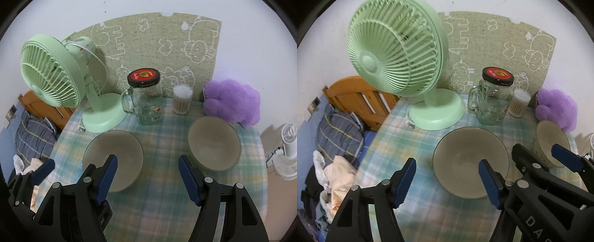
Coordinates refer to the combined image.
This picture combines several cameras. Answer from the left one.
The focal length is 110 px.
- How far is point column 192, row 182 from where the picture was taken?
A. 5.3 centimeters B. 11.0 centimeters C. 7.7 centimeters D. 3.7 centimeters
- C.
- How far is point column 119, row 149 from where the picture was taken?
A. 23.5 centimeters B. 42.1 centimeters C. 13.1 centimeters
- A.
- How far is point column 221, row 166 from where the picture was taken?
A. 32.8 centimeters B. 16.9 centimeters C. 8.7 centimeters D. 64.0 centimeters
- B.
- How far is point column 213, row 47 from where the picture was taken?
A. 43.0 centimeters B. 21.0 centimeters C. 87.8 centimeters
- B.
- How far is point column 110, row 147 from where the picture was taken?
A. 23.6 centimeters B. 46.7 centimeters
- A.
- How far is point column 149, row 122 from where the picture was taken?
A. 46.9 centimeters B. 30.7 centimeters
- B.
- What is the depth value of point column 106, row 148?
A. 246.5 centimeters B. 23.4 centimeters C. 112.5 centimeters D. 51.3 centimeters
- B.
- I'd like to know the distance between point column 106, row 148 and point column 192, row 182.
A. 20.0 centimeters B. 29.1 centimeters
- A.
